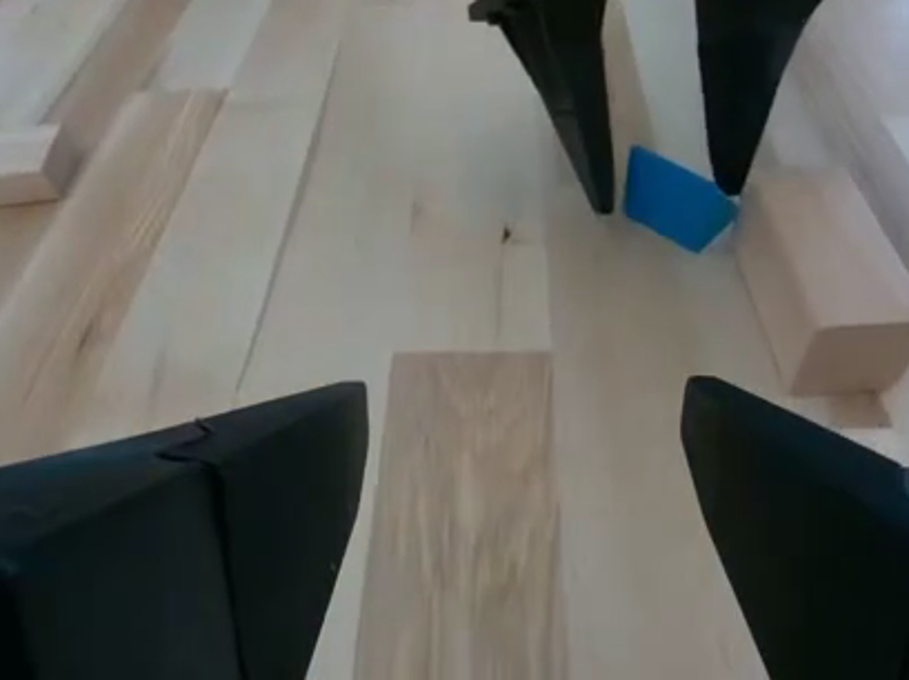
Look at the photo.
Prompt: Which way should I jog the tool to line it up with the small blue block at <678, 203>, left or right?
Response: Easy: right.

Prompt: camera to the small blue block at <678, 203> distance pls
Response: Roughly 230 millimeters.

